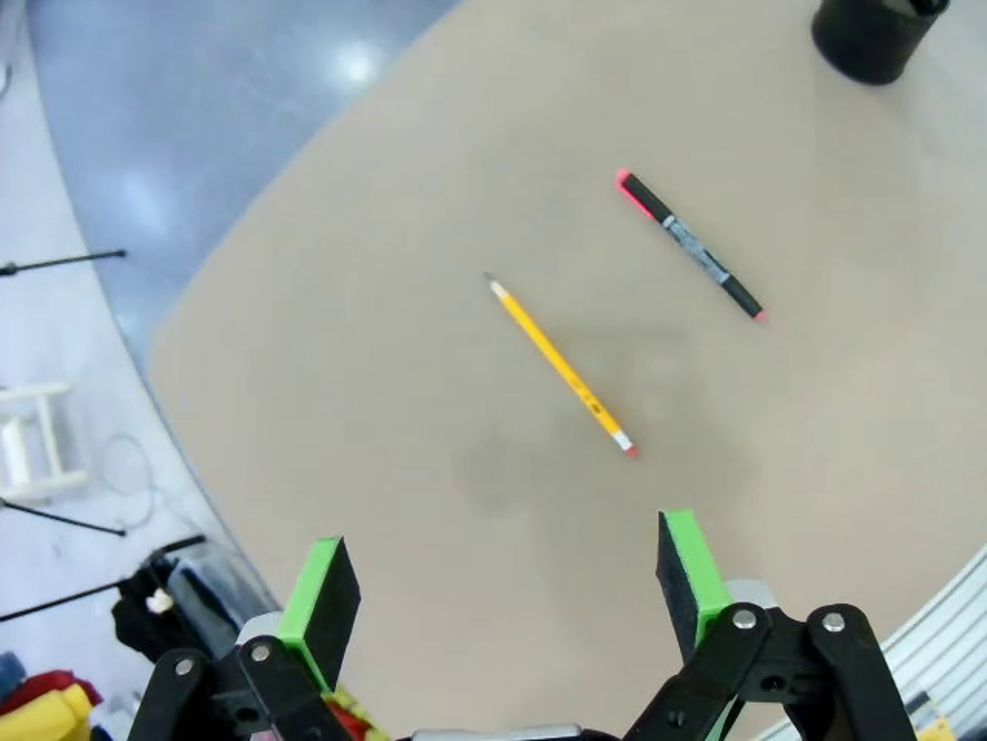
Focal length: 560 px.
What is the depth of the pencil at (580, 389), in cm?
38.3
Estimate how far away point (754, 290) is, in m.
0.339
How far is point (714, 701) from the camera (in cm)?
7.5
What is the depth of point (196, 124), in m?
1.655
